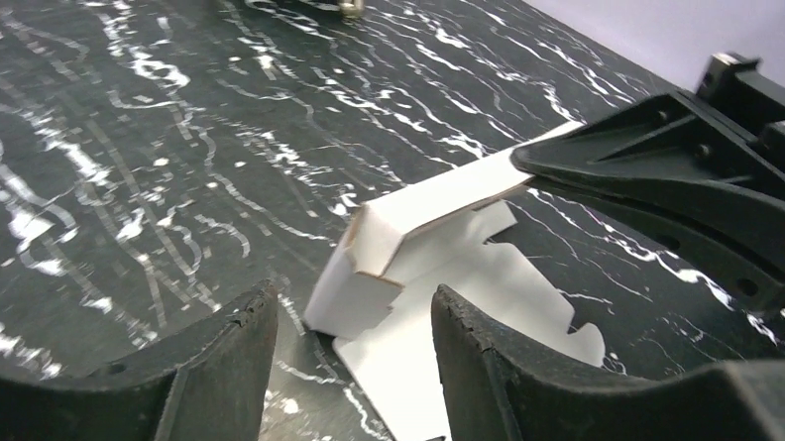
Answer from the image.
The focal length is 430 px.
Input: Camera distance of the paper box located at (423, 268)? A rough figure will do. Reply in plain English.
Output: 27 centimetres from the camera.
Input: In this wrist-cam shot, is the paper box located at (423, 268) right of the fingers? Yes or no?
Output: Yes
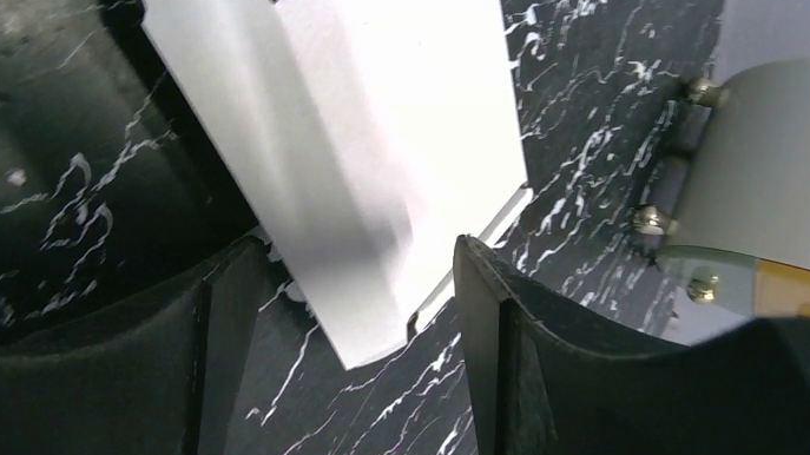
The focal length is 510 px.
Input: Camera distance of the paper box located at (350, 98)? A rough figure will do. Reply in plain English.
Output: 13 centimetres from the camera.
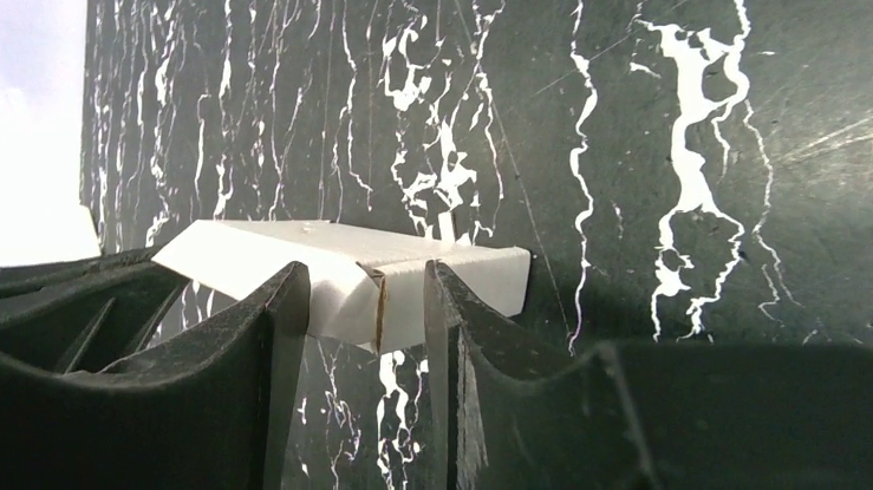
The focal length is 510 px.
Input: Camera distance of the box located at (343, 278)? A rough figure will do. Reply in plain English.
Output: 15 centimetres from the camera.
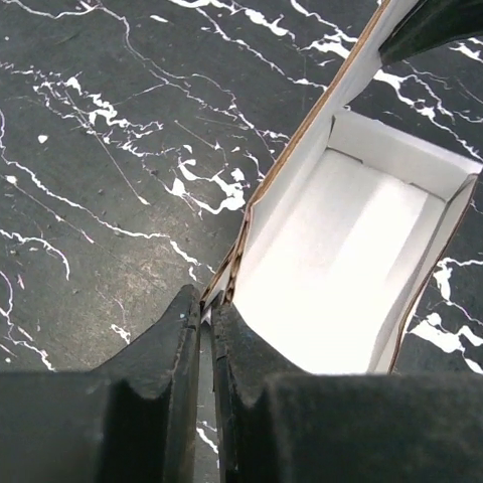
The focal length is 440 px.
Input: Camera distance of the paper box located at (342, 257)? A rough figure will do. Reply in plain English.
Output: 23 centimetres from the camera.
